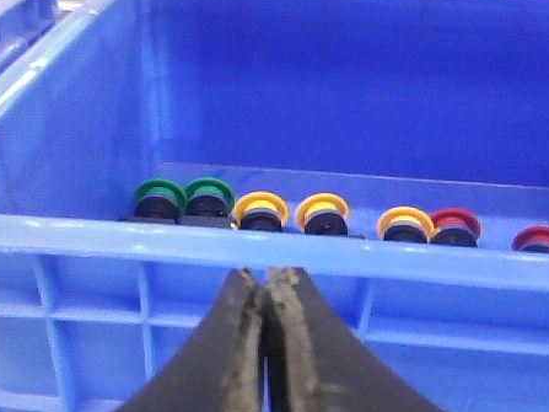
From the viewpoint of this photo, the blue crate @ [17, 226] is 17.3 centimetres away.
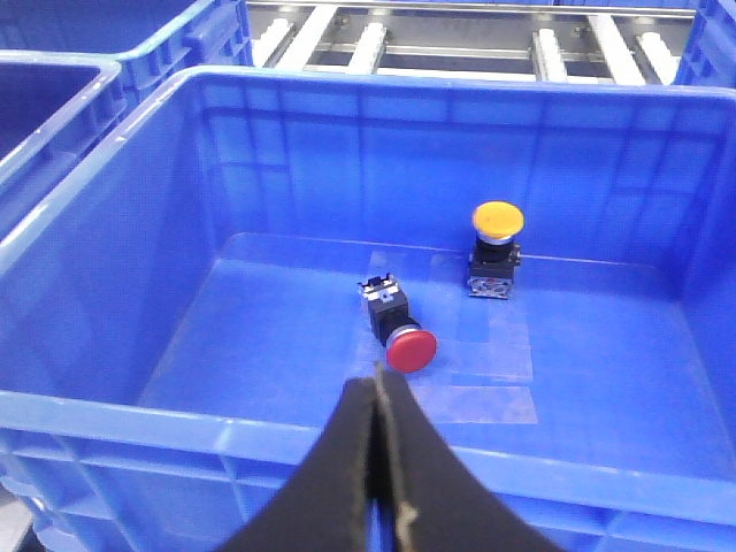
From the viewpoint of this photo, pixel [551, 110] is 38.9 centimetres away.
